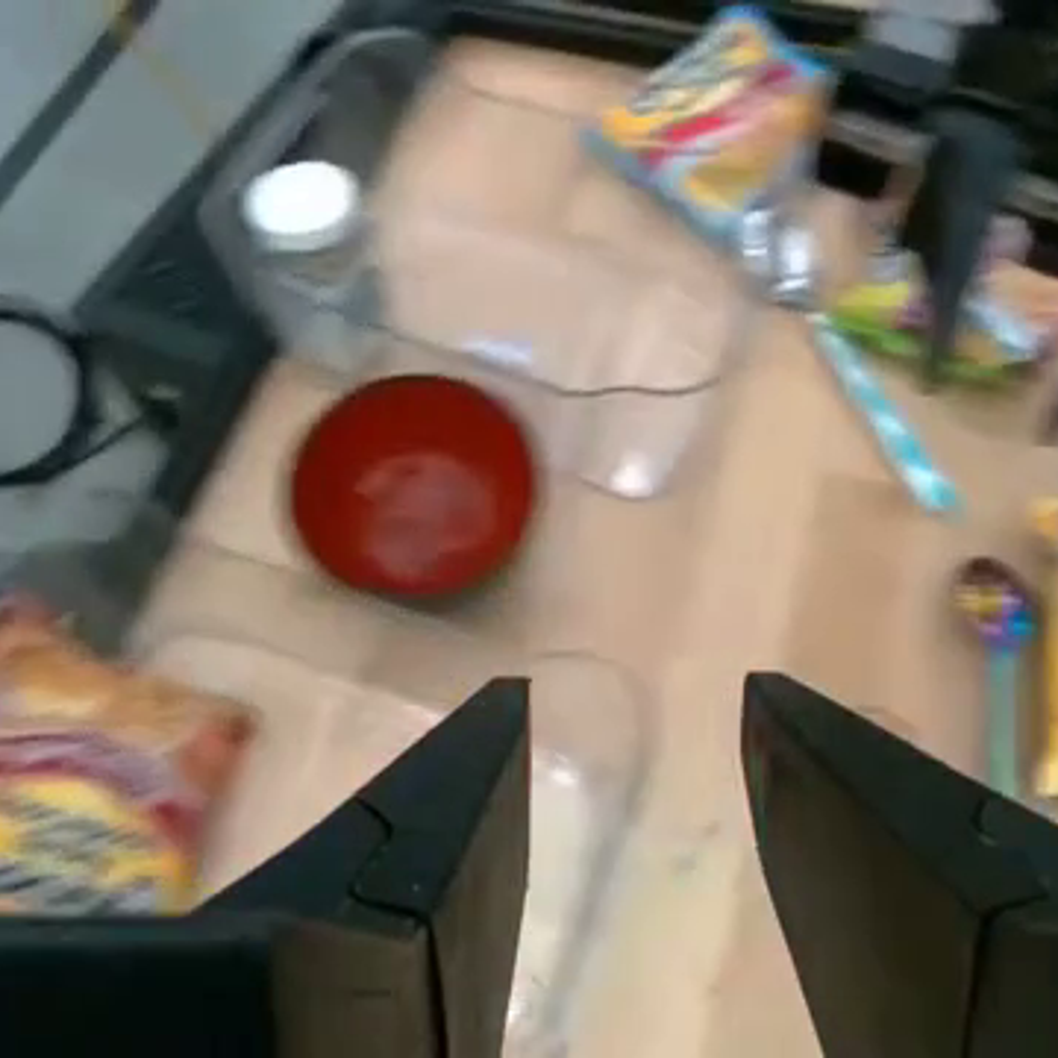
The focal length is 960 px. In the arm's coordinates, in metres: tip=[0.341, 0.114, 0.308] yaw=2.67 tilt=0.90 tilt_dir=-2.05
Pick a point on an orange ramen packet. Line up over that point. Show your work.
Orange ramen packet: pixel (39, 812)
Where the gripper would land: (568, 996)
Error right in the picture ≈ -0.187 m
Error up in the picture ≈ 0.053 m
Picture right, in the arm's axes = (cos(yaw), sin(yaw)) = (cos(2.67), sin(2.67)) = (-0.891, 0.454)
Picture up, in the arm's axes = (-sin(yaw), cos(yaw)) = (-0.454, -0.891)
Move = error right · picture right + error up · picture up = -0.187 · (-0.891, 0.454) + 0.053 · (-0.454, -0.891) = (0.143, -0.132) m
Goal = tip + move = (0.341, 0.114) + (0.143, -0.132) = (0.484, -0.018) m
Distance to move = √(0.143² + (-0.132)²) = 0.195 m
Lined up already (within 0.02 m)? 0.195 ≥ 0.02, so no
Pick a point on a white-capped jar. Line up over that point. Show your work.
White-capped jar: pixel (307, 221)
Where the gripper would land: (568, 996)
Error right in the picture ≈ -0.113 m
Error up in the picture ≈ 0.301 m
Picture right, in the arm's axes = (cos(yaw), sin(yaw)) = (cos(2.67), sin(2.67)) = (-0.891, 0.454)
Picture up, in the arm's axes = (-sin(yaw), cos(yaw)) = (-0.454, -0.891)
Move = error right · picture right + error up · picture up = -0.113 · (-0.891, 0.454) + 0.301 · (-0.454, -0.891) = (-0.036, -0.319) m
Goal = tip + move = (0.341, 0.114) + (-0.036, -0.319) = (0.305, -0.205) m
Distance to move = √((-0.036)² + (-0.319)²) = 0.321 m
Lined up already (within 0.02 m)? 0.321 ≥ 0.02, so no
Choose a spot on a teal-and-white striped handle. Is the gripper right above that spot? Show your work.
Teal-and-white striped handle: pixel (900, 445)
Where the gripper would land: (568, 996)
Error right in the picture ≈ 0.172 m
Error up in the picture ≈ 0.250 m
Picture right, in the arm's axes = (cos(yaw), sin(yaw)) = (cos(2.67), sin(2.67)) = (-0.891, 0.454)
Picture up, in the arm's axes = (-sin(yaw), cos(yaw)) = (-0.454, -0.891)
Move = error right · picture right + error up · picture up = 0.172 · (-0.891, 0.454) + 0.250 · (-0.454, -0.891) = (-0.267, -0.145) m
Goal = tip + move = (0.341, 0.114) + (-0.267, -0.145) = (0.074, -0.031) m
Distance to move = √((-0.267)² + (-0.145)²) = 0.304 m
Lined up (within 0.02 m)? 0.304 ≥ 0.02, so no
